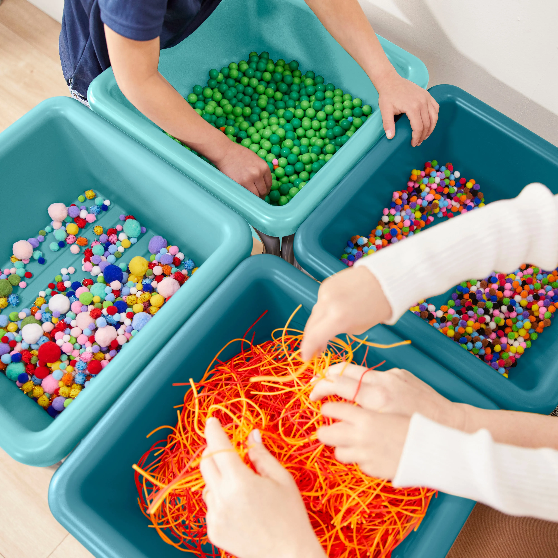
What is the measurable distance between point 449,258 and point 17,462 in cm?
98

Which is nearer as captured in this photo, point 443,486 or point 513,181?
point 443,486

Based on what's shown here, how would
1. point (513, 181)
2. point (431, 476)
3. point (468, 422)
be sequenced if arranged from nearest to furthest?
point (431, 476) < point (468, 422) < point (513, 181)

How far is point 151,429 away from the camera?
650mm

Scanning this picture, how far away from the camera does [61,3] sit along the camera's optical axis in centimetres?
138

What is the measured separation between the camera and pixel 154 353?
0.65 meters

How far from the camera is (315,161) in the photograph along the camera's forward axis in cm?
97

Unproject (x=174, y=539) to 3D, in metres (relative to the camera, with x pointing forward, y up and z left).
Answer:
(0.63, -0.37, 0.15)

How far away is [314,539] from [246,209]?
19.5 inches

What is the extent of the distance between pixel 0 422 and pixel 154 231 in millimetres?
464

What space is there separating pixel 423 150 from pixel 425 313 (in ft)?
1.12

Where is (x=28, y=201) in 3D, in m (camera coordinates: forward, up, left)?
(0.89, 0.15, 0.50)

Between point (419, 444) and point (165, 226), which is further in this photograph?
point (165, 226)

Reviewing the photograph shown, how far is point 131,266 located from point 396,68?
0.67m

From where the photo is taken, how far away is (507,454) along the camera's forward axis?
1.49 ft

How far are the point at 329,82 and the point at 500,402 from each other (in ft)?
2.66

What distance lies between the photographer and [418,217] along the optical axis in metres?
0.94

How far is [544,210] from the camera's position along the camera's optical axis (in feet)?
1.69

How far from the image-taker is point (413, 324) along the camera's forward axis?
0.66m

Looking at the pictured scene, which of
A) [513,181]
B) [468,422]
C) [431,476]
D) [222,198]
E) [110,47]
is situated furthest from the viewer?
[513,181]

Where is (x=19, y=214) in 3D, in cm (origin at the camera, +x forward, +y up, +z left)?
(89, 13, 52)

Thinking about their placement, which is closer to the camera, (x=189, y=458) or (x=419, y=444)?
(x=419, y=444)

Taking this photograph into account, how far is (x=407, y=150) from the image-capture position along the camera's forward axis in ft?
2.88
